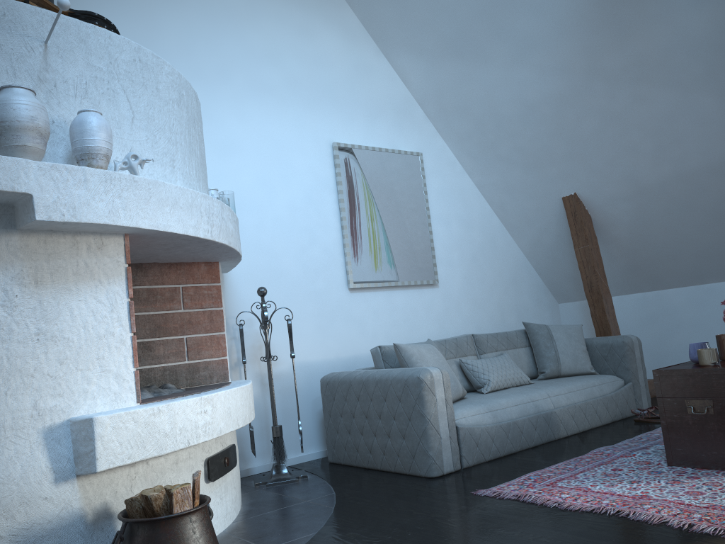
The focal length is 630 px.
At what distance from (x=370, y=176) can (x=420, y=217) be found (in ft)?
2.00

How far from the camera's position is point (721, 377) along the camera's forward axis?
9.84 ft

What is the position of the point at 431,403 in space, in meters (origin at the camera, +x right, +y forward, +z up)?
(0.39, 3.58, -0.75)

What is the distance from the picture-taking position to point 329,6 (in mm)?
5291

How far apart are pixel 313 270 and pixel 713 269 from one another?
334cm

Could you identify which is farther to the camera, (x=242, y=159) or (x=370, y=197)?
(x=370, y=197)

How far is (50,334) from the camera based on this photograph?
2360mm

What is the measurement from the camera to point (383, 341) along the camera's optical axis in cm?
509

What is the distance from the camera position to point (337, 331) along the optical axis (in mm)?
4834

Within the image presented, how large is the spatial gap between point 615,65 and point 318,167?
231cm

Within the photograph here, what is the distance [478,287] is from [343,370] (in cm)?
173

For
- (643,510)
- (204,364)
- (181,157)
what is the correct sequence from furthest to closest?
1. (204,364)
2. (181,157)
3. (643,510)

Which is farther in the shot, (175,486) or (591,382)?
(591,382)

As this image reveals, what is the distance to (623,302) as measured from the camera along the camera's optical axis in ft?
19.7

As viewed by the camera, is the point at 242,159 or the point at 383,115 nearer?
the point at 242,159

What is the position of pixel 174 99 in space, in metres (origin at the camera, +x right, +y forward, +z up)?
(-0.95, 3.16, 0.87)

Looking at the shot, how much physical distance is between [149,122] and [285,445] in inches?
97.2

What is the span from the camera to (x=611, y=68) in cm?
455

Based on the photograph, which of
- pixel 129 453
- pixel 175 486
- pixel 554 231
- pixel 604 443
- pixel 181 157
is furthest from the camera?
pixel 554 231

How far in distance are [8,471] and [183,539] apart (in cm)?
65

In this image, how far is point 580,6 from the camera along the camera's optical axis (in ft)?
14.3

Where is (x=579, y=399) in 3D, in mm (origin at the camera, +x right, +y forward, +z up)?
(1544, 4466, -909)

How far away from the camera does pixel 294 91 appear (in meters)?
4.94
